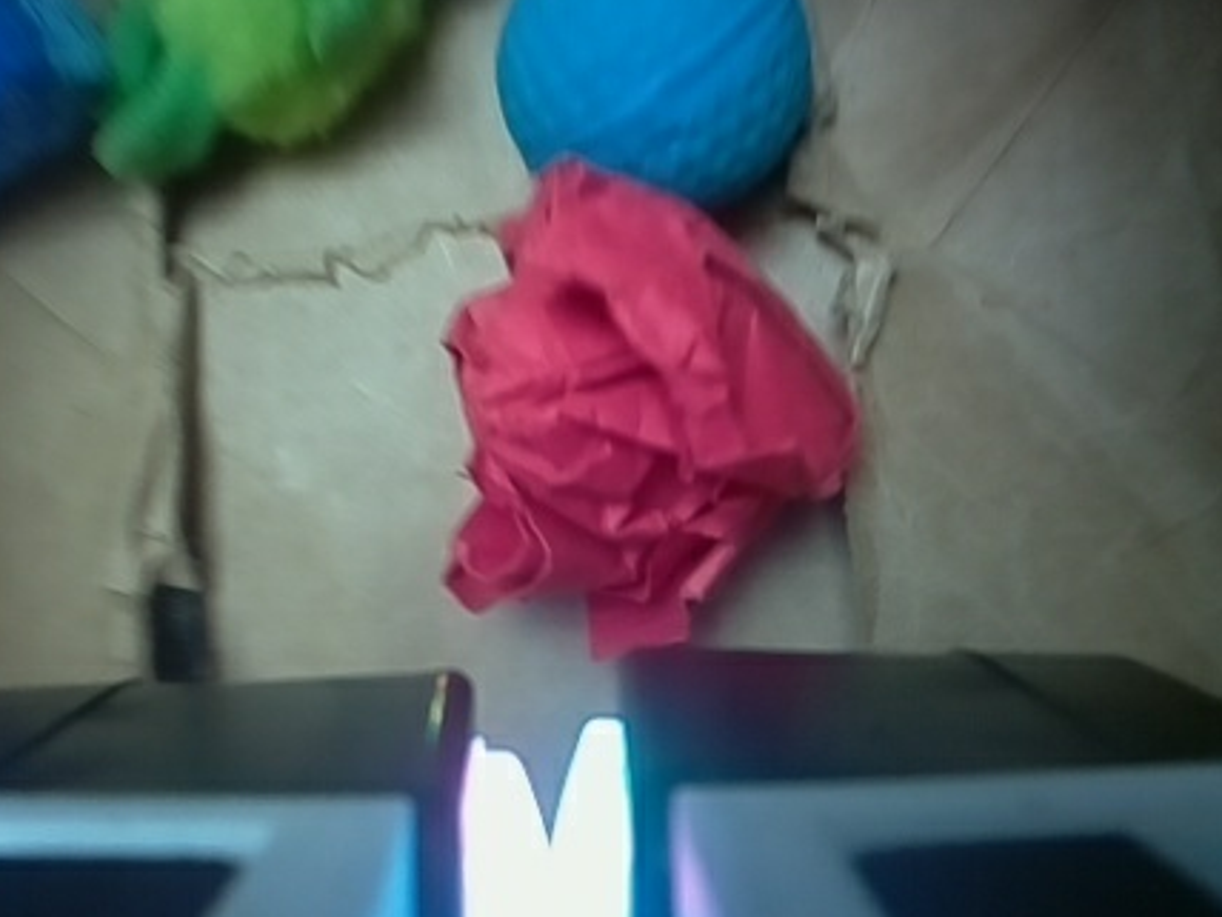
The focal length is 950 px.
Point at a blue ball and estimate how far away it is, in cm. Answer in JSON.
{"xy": [652, 55], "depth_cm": 11.2}
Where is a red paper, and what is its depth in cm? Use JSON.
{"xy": [652, 398], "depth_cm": 10.5}
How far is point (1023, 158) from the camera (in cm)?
13.3
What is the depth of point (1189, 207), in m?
0.128
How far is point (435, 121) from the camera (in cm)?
15.2
